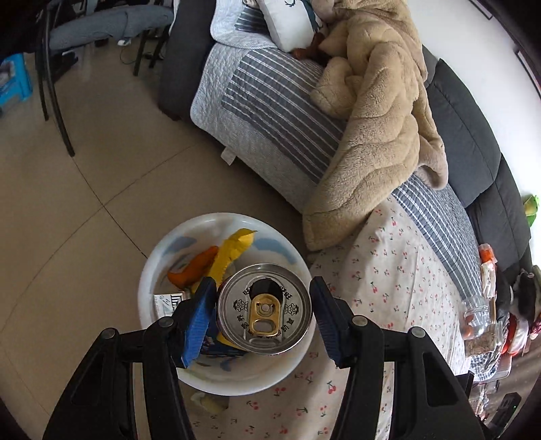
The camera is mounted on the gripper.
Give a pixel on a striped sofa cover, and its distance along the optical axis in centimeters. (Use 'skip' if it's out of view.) (271, 112), 42.6 centimeters
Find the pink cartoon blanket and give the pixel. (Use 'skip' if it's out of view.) skip
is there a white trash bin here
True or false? true
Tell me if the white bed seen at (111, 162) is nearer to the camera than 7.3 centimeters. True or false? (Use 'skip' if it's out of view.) skip
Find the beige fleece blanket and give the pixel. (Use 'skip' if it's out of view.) (379, 118)
